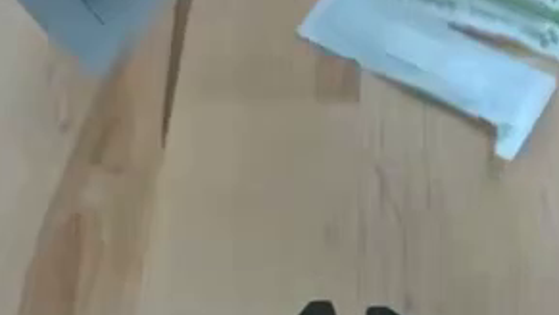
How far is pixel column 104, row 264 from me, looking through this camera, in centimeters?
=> The camera is separated from pixel column 104, row 264 by 12.6 centimeters.
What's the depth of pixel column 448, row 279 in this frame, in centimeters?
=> Looking through the camera, pixel column 448, row 279 is about 12.2 centimeters away.
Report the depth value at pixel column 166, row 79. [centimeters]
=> In camera coordinates, pixel column 166, row 79 has a depth of 15.1 centimeters.
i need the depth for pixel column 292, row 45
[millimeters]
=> Pixel column 292, row 45 appears at a camera distance of 156 millimeters.
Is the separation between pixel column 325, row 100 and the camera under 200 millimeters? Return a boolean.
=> True
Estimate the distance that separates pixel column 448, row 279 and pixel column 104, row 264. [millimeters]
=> A straight line from pixel column 448, row 279 to pixel column 104, row 264 would be 69 millimeters long.
